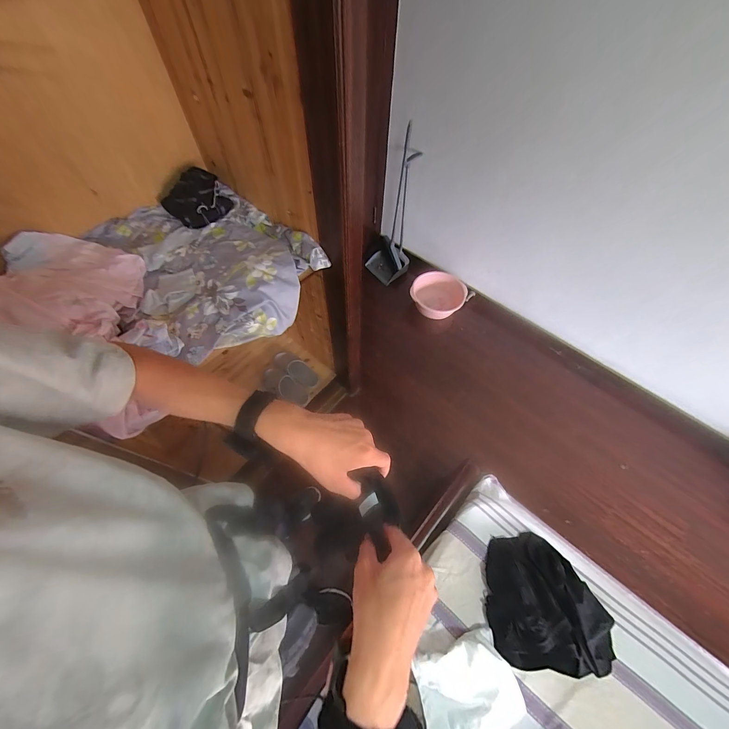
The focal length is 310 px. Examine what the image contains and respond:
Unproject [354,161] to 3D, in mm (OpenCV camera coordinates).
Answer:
(-21, -429, 657)

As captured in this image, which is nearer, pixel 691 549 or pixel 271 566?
pixel 271 566

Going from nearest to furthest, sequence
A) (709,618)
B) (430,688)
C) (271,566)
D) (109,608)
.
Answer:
(109,608), (271,566), (430,688), (709,618)

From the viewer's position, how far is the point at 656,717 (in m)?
0.763

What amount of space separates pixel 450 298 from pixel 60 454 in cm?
180.6

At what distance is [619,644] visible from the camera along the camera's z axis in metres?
0.826

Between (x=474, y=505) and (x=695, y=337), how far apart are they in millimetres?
1310

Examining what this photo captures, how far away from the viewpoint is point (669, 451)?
1.542 metres

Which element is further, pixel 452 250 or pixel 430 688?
pixel 452 250

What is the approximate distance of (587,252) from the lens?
1580mm

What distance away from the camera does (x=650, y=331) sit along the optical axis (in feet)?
4.917

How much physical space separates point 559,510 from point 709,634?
27.97 inches

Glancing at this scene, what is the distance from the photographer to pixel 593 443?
1.476 metres

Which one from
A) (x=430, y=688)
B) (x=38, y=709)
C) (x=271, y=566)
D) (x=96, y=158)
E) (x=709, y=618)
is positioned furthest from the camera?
(x=709, y=618)

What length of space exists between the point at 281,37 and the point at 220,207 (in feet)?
1.794

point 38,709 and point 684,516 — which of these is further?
point 684,516

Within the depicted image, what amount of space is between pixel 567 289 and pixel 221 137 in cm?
172.0

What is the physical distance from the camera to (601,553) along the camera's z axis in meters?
1.304

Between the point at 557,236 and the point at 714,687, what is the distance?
1707 millimetres

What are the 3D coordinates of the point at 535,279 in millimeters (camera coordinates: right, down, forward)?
(963, -476, 1749)

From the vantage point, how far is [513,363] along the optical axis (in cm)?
174.3

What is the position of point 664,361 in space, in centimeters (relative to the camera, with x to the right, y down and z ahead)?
(143.2, -1.4, 148.2)

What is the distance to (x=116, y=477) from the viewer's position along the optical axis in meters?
0.299
